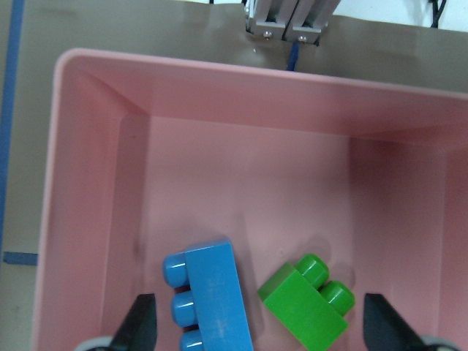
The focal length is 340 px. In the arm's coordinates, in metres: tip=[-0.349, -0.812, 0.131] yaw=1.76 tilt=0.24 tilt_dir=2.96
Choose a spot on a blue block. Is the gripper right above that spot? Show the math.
Blue block: pixel (212, 305)
Going straight down, the gripper lands at: (237, 260)
Error right in the image ≈ -0.023 m
Error up in the image ≈ -0.030 m
Image right, in the arm's axes = (cos(yaw), sin(yaw)) = (cos(1.76), sin(1.76)) = (-0.188, 0.982)
Image up, in the arm's axes = (-sin(yaw), cos(yaw)) = (-0.982, -0.188)
Move = error right · image right + error up · image up = -0.023 · (-0.188, 0.982) + (-0.030) · (-0.982, -0.188) = (0.034, -0.017) m
New position = tip + move = (-0.349, -0.812) + (0.034, -0.017) = (-0.315, -0.829) m
Distance to move = √(0.034² + (-0.017)²) = 0.038 m
Lined up (within 0.02 m)? 0.038 ≥ 0.02, so no
